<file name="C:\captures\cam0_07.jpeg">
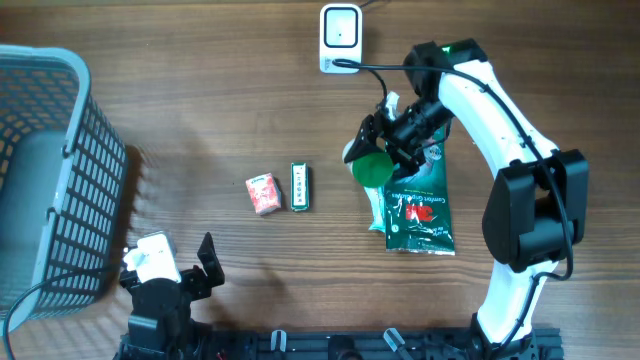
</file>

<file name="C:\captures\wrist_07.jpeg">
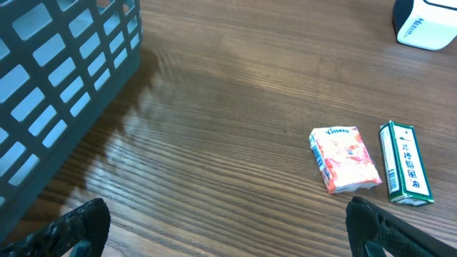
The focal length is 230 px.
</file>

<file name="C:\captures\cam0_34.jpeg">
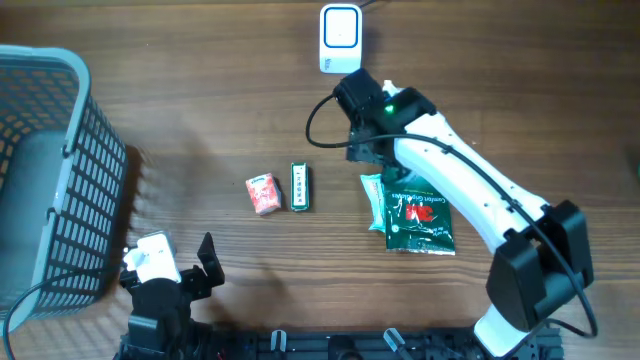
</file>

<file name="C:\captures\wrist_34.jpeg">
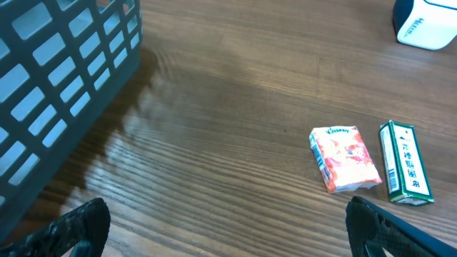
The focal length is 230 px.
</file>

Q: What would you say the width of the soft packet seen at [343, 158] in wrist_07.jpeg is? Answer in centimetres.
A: I'd say 5.5 centimeters.
